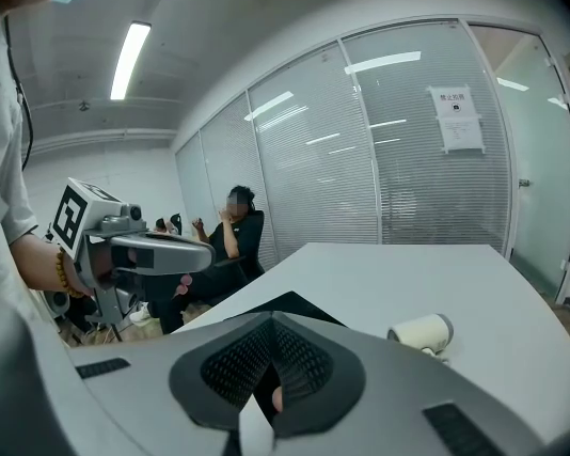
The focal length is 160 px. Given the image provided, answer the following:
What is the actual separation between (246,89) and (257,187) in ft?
3.59

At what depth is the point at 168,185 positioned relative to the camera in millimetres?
2470

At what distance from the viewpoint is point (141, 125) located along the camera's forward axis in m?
1.99

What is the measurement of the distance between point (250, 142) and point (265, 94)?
0.51 m

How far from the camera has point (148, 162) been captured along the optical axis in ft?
7.23

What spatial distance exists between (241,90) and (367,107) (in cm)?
132.2

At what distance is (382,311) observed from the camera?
328 millimetres

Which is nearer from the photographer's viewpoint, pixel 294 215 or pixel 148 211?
pixel 294 215

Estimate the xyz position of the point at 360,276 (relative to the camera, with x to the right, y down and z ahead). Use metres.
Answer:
(0.251, 0.157, 0.499)

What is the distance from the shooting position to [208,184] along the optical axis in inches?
83.57

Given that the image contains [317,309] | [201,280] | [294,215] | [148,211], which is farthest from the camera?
[148,211]

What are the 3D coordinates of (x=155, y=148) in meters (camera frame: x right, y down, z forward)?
(-2.314, -1.469, 2.278)

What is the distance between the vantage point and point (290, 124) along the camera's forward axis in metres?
1.31

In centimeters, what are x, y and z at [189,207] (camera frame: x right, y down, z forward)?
(-168.0, -37.5, 258.4)

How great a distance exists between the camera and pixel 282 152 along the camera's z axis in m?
1.43

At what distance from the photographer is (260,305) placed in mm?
401

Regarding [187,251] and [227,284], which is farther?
[227,284]

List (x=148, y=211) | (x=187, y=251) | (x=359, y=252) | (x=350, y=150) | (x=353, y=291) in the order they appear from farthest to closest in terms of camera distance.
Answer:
(x=148, y=211) > (x=350, y=150) > (x=359, y=252) > (x=353, y=291) > (x=187, y=251)

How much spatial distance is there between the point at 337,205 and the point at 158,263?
130.2 cm

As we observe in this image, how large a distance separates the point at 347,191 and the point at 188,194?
2520 millimetres

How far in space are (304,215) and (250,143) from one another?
3.130 ft

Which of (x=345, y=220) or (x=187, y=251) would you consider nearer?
(x=187, y=251)

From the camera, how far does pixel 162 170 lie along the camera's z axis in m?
2.39
